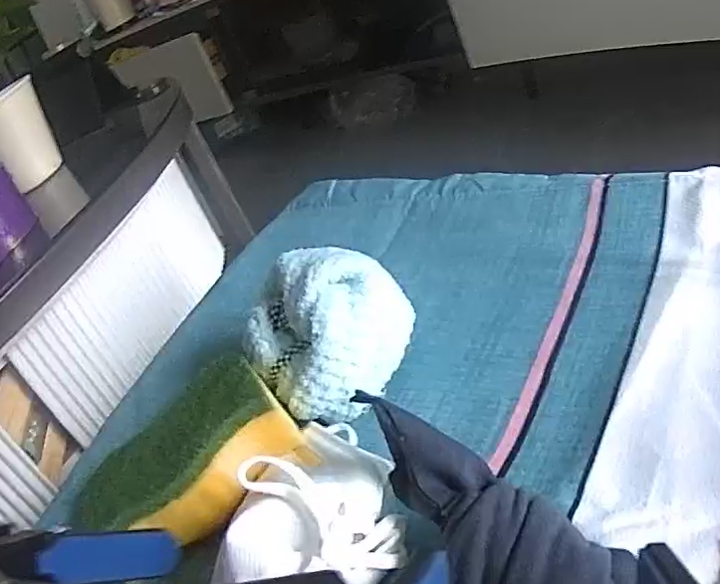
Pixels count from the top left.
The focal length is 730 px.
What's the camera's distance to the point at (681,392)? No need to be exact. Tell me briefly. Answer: 10 in, roughly.
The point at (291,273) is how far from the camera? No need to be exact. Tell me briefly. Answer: Close to 13 in.
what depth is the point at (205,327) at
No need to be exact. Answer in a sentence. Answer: The depth is 18 in.
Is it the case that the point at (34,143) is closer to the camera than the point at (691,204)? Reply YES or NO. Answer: NO
